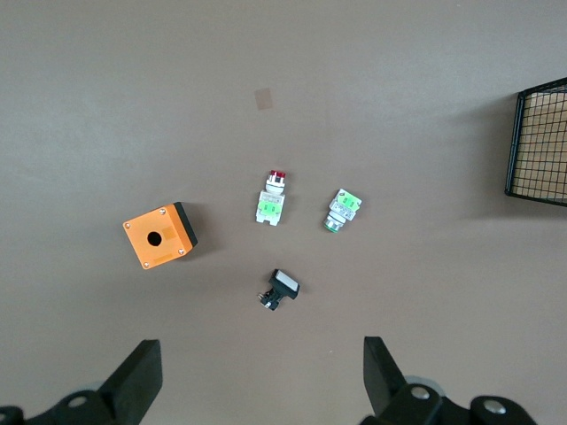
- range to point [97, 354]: 61cm.
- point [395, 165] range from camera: 54cm.
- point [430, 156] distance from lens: 53cm.
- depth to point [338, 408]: 62cm.
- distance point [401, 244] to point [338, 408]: 32cm.
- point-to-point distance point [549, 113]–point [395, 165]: 23cm.
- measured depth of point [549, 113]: 50cm.
